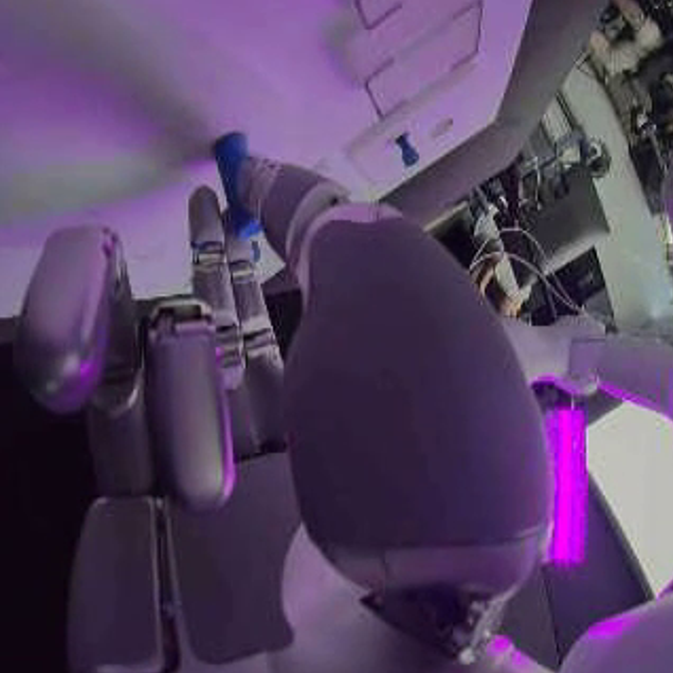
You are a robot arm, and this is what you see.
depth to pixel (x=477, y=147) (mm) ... 352
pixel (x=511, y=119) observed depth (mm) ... 310
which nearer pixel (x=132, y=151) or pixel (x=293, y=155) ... pixel (x=132, y=151)
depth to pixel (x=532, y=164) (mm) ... 1142
